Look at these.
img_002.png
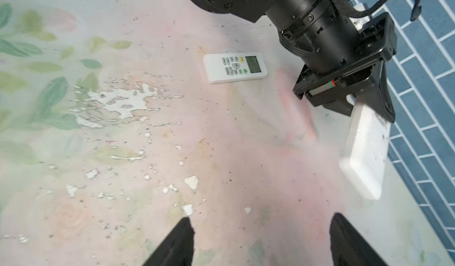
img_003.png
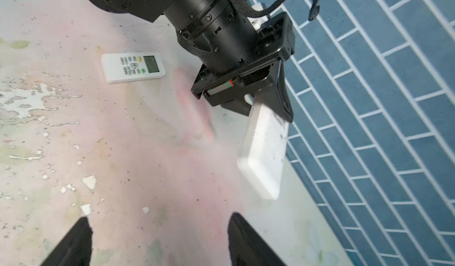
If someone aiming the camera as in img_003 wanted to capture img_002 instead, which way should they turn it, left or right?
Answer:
Left
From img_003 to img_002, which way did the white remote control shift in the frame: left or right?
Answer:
Right
